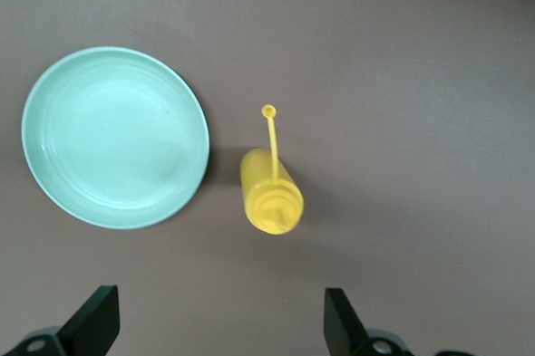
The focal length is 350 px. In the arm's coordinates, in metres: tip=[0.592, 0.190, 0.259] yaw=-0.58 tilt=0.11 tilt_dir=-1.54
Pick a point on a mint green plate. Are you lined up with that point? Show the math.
Mint green plate: at (115, 139)
Going straight down, the gripper lands at: (223, 174)
Gap right in the picture ~ -0.122 m
Gap up in the picture ~ 0.044 m
Picture right, in the arm's axes = (cos(yaw), sin(yaw)) = (cos(-0.58), sin(-0.58)) = (0.836, -0.548)
Picture up, in the arm's axes = (-sin(yaw), cos(yaw)) = (0.548, 0.836)
Move = gap right * picture right + gap up * picture up = -0.122 * (0.836, -0.548) + 0.044 * (0.548, 0.836) = (-0.078, 0.104) m
New position = tip + move = (0.592, 0.190) + (-0.078, 0.104) = (0.514, 0.294) m
Length of the move = sqrt((-0.078)**2 + 0.104**2) = 0.130 m
Lined up (within 0.02 m)? 0.130 >= 0.02, so no
